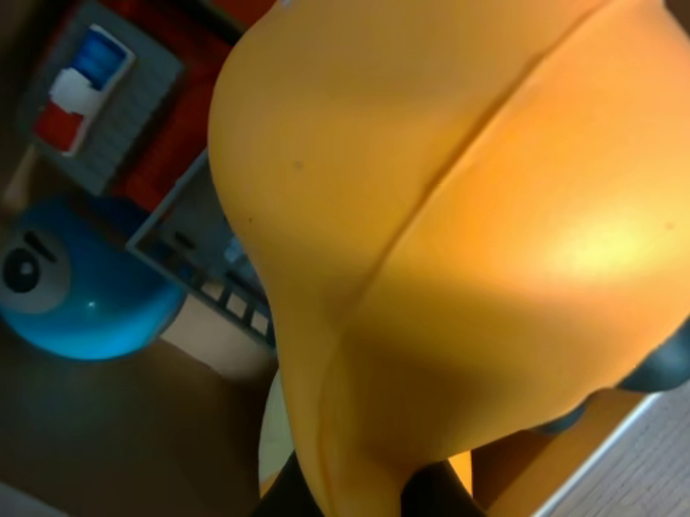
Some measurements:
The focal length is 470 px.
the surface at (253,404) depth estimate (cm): 20.6
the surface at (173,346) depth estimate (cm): 20.4
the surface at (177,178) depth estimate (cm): 11.7
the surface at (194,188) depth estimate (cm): 11.0
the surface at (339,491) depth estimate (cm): 6.2
